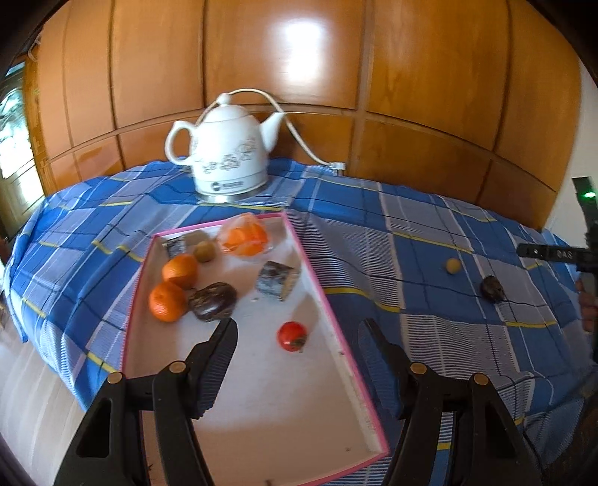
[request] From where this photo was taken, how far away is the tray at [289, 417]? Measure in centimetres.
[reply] 14.8 centimetres
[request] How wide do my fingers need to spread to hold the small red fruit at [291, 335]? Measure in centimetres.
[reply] 2.4 centimetres
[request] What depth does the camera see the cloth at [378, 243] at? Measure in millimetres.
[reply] 324 millimetres
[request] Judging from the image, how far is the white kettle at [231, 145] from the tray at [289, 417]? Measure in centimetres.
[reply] 38.0 centimetres
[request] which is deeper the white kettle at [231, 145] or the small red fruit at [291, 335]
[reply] the white kettle
